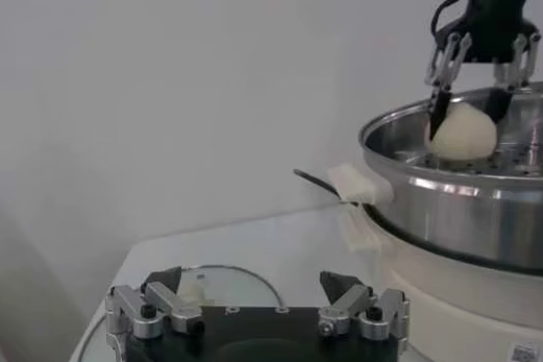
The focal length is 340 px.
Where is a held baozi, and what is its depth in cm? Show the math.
Pixel: (461, 134)
Opposite edges: (461, 102), (461, 160)
Size in the image = 160 - 102 = 58 px
Real size ≈ 6.8 cm
Depth = focal length * real size / size in the image = 340 * 6.8 / 58 = 39.9 cm
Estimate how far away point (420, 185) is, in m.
0.27
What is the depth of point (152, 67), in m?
0.57
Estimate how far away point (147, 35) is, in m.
0.55
